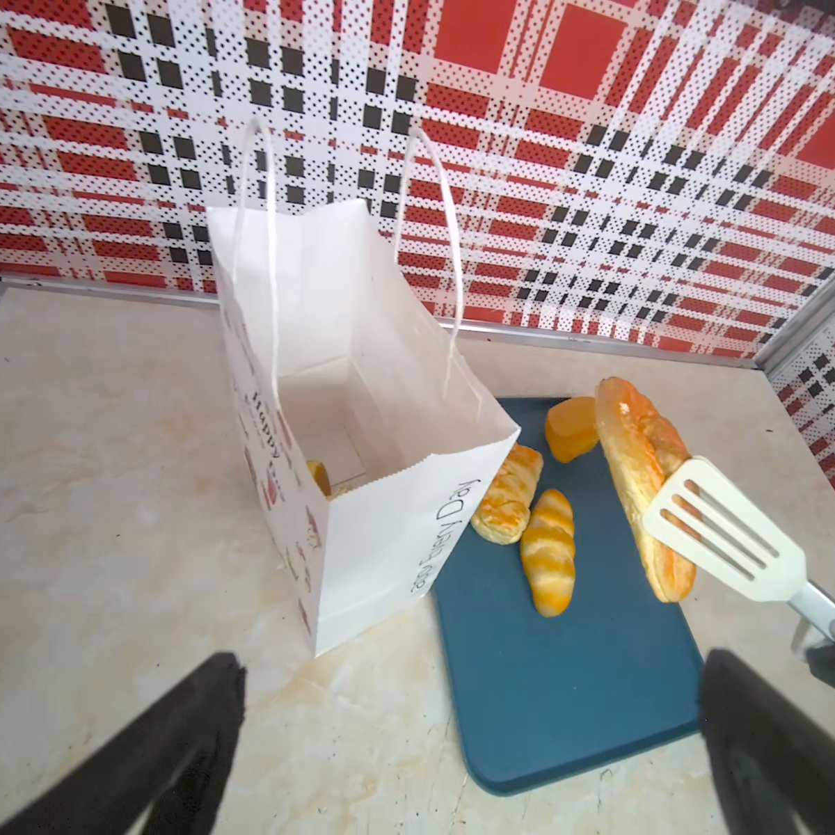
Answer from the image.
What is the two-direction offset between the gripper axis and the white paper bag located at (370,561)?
6.1 cm left / 12.3 cm down
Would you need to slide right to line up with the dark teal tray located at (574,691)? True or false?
true
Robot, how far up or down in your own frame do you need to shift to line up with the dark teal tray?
33.4 cm down
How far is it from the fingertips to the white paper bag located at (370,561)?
roughly 21.4 cm
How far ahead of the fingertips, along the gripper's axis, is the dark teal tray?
roughly 22.5 cm
